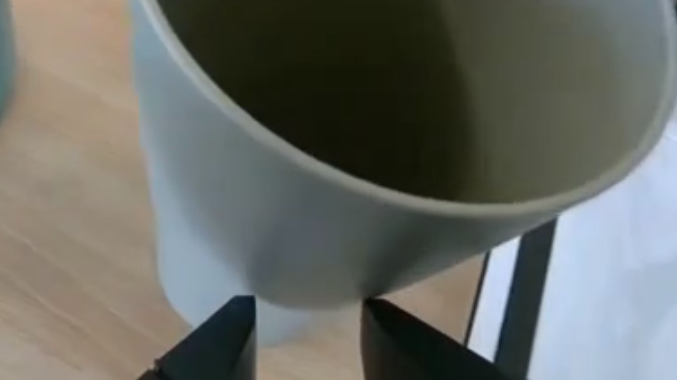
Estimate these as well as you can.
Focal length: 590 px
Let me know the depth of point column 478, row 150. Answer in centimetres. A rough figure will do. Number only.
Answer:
12
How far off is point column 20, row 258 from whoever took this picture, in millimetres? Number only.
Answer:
179
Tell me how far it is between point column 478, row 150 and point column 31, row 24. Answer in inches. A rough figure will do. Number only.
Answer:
7
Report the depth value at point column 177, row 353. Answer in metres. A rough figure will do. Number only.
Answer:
0.08
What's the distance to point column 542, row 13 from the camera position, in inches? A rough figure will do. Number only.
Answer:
4
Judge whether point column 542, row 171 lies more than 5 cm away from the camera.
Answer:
Yes
